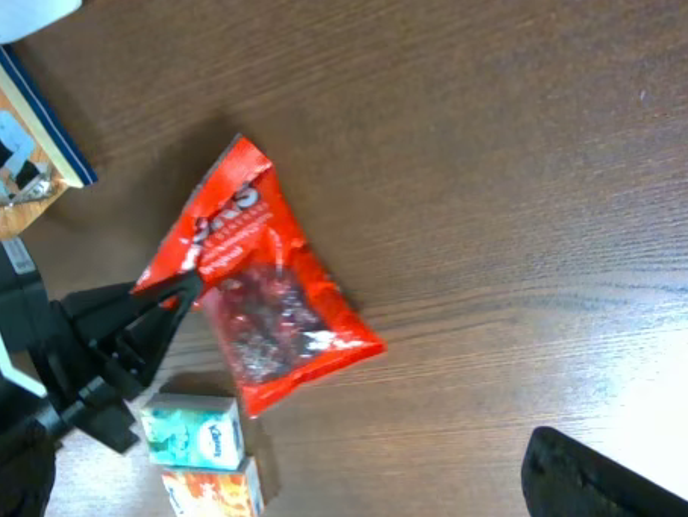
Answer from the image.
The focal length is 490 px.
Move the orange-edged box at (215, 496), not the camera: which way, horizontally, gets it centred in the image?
right

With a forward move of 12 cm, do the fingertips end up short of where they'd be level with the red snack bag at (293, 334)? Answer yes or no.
Yes.

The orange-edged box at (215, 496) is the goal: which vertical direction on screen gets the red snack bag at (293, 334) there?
down

